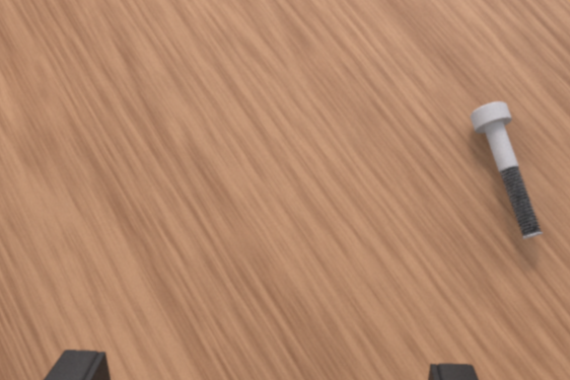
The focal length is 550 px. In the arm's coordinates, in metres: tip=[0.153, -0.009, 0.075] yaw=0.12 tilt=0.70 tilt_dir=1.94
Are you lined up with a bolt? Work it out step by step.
Bolt: pixel (506, 162)
Where the gripper would land if it went straight down: (327, 354)
Gap right in the picture ≈ 0.054 m
Gap up in the picture ≈ 0.058 m
Picture right, in the arm's axes = (cos(yaw), sin(yaw)) = (cos(0.12), sin(0.12)) = (0.993, 0.120)
Picture up, in the arm's axes = (-sin(yaw), cos(yaw)) = (-0.120, 0.993)
Move = gap right * picture right + gap up * picture up = 0.054 * (0.993, 0.120) + 0.058 * (-0.120, 0.993) = (0.047, 0.064) m
New position = tip + move = (0.153, -0.009) + (0.047, 0.064) = (0.200, 0.055) m
Length of the move = sqrt(0.047^2 + 0.064^2) = 0.079 m
Lined up (within 0.02 m)? 0.079 >= 0.02, so no
